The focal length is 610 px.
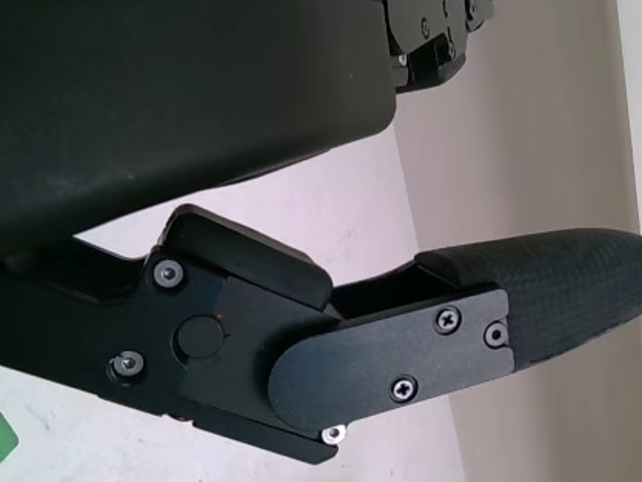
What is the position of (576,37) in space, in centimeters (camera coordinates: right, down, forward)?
(23.7, -18.8, 55.2)

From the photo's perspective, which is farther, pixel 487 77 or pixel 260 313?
pixel 487 77

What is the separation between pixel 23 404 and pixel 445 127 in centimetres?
49.8

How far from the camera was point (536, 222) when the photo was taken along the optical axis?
62.4 cm

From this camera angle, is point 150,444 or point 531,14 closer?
point 150,444

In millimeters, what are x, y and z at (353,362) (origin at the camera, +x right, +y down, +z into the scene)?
(4, 16, 80)

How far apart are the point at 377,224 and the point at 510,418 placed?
31.0cm

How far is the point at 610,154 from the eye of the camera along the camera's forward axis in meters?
0.583

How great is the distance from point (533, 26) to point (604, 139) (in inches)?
5.06

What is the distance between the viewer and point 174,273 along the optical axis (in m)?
0.076

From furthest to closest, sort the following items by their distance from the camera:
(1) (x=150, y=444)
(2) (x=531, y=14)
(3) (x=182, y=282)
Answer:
(2) (x=531, y=14)
(1) (x=150, y=444)
(3) (x=182, y=282)

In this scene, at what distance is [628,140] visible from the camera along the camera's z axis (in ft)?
1.885

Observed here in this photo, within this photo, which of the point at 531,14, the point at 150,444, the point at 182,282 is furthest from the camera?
the point at 531,14

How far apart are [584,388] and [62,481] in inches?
23.63

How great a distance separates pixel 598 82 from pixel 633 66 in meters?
0.032

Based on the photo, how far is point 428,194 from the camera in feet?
2.102

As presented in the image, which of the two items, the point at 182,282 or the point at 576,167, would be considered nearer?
the point at 182,282

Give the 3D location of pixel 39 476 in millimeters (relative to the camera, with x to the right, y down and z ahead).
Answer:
(-96, 80, 205)

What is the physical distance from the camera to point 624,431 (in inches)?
26.39

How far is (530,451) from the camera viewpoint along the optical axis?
70.5 cm

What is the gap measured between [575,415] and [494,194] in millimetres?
278

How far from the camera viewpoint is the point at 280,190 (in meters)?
0.407

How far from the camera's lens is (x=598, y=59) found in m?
0.554
